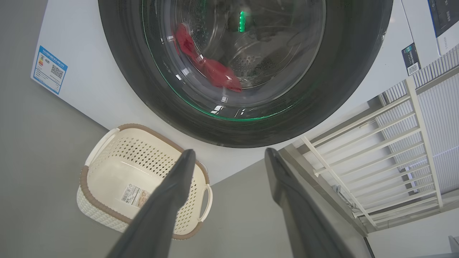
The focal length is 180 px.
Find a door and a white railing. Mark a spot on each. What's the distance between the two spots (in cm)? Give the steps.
Door: pixel (341, 89), depth ≈ 34.1 cm
White railing: pixel (424, 129), depth ≈ 145.6 cm
Offset across the image ≈ 148.4 cm
Depth offset = 145.6 - 34.1 = 111.5 cm
Straight-line distance = √(offset across the image² + depth offset²) = √(148.4² + 111.5²) = 185.6 cm
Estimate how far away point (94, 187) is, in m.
0.442
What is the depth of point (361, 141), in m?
1.658
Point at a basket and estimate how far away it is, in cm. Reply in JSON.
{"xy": [83, 179], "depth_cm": 31.0}
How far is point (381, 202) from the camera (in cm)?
221.8
